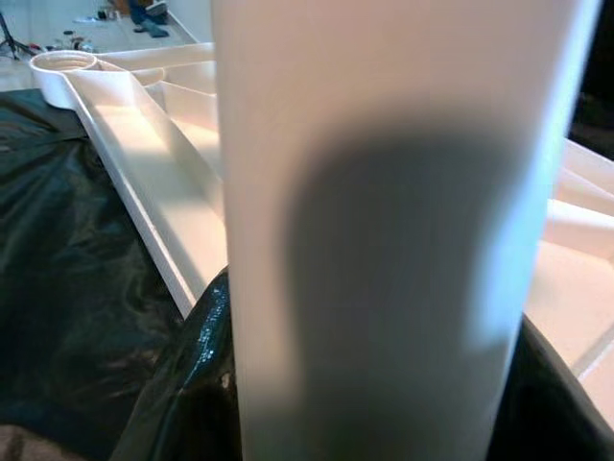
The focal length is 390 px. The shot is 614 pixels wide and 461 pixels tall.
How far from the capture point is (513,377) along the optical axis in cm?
6.2

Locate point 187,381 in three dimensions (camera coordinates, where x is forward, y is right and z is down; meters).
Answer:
(0.058, -0.018, 0.023)

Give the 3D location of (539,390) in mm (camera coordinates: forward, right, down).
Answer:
(60, 36, 25)

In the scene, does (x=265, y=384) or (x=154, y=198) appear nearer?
(x=265, y=384)

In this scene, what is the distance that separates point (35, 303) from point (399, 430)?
20.5 cm

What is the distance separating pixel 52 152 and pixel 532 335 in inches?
13.59

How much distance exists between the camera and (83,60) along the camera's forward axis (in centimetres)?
38.8

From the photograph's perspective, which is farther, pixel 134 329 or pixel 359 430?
pixel 134 329

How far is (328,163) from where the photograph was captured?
51 mm

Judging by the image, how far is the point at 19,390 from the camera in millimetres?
163

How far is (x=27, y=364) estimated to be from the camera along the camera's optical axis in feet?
0.562

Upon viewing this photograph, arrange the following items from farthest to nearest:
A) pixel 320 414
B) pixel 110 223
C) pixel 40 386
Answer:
pixel 110 223
pixel 40 386
pixel 320 414

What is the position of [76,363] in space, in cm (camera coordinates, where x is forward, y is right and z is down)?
(17.4, -10.3, 6.1)

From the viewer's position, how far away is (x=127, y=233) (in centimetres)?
24.0

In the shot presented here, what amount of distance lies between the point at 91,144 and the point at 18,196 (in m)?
0.077

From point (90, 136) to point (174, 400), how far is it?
0.313m

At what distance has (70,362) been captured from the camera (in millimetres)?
174

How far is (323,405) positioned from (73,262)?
8.29 inches

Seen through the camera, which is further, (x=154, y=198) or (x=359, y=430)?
(x=154, y=198)

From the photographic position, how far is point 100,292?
205mm

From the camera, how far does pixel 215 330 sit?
65 mm

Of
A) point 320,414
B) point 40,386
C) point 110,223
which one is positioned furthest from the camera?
point 110,223

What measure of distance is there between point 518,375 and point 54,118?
400 mm
